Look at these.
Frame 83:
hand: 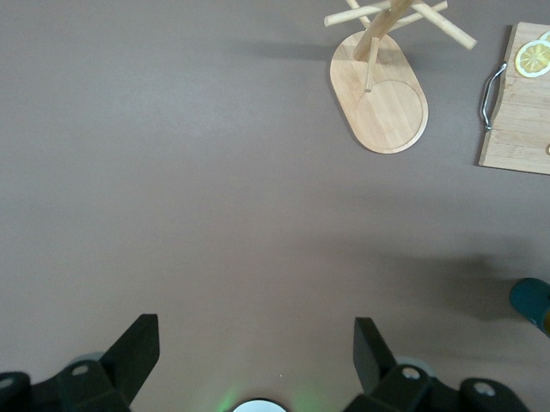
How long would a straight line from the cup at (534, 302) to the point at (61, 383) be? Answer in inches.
28.9 inches or so.
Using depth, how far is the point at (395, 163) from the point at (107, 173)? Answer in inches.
21.6 inches or so.
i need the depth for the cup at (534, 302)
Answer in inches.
Estimated at 23.5 inches.
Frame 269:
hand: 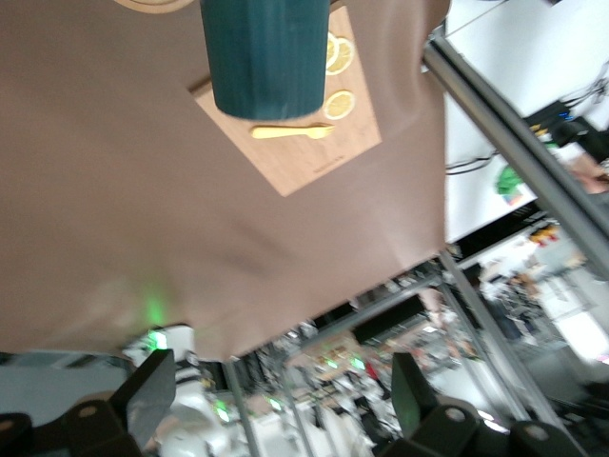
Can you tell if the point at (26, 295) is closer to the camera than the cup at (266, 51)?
no
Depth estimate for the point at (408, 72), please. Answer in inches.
Maybe 25.3 inches.
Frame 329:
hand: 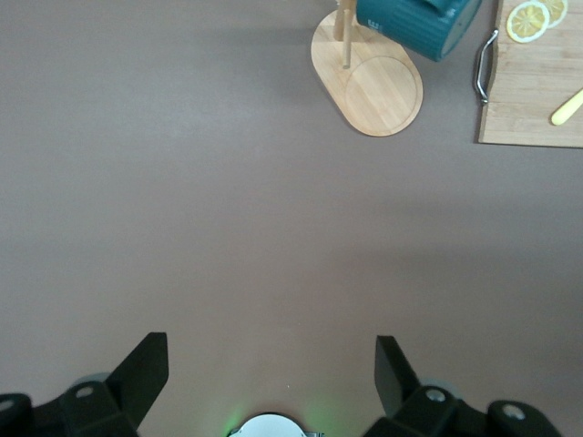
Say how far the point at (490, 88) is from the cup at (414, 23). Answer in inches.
I'd say 12.6 inches.
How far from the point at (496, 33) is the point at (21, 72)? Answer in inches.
Estimated: 31.4 inches.
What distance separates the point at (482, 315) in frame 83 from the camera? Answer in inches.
Approximately 26.3 inches.
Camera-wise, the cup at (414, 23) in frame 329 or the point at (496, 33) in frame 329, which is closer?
Looks like the cup at (414, 23) in frame 329.
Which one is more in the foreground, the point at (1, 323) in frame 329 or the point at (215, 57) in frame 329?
The point at (215, 57) in frame 329 is nearer the lens.
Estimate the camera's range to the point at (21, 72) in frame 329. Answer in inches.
Close to 23.9 inches.
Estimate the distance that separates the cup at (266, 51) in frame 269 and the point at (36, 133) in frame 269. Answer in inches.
Just about 17.1 inches.
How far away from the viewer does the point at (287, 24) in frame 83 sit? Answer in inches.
Maybe 22.8 inches.
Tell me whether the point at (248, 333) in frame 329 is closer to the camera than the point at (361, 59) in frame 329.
no
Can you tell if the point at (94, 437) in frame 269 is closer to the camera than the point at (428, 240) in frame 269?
yes
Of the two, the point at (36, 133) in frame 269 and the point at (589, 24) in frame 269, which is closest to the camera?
Should be the point at (36, 133) in frame 269.
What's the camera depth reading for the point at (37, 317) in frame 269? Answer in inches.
That's 33.0 inches.
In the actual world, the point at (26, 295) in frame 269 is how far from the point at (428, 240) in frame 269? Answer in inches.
I'd say 51.7 inches.
